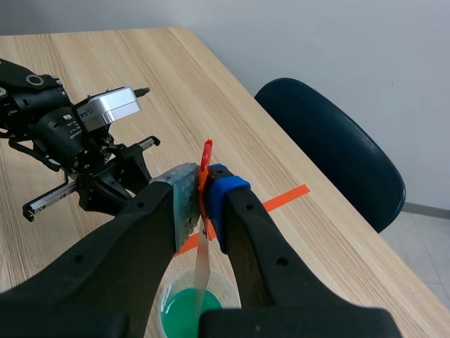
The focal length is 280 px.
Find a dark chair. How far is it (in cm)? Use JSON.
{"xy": [337, 155], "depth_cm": 60.7}
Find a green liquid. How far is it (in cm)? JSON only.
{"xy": [179, 310], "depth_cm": 35.1}
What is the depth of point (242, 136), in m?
0.610
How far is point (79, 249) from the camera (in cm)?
6.8
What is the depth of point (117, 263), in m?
0.072
